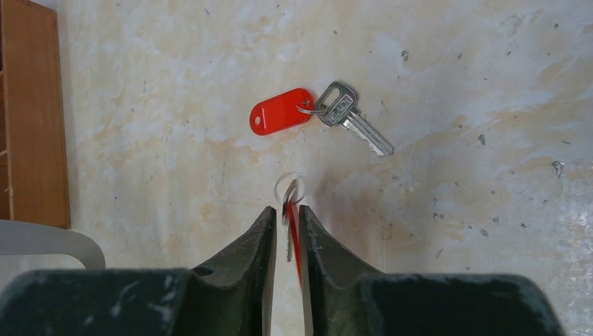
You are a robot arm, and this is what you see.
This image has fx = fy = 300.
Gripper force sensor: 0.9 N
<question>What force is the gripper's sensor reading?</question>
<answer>0.9 N</answer>
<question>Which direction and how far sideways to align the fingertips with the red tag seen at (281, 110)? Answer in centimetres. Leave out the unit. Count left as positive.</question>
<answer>+0.5</answer>
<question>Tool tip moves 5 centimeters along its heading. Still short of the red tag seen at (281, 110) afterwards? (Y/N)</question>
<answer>Y.</answer>
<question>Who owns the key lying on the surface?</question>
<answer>The photo can't tell.</answer>
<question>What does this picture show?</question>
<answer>A black gripper is above a pale, mottled surface with small metal and red plastic items, and there are brown and grey objects at the left edge.</answer>
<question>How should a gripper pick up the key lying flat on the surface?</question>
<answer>Close the fingers gently across its wide head and lift it slowly.</answer>
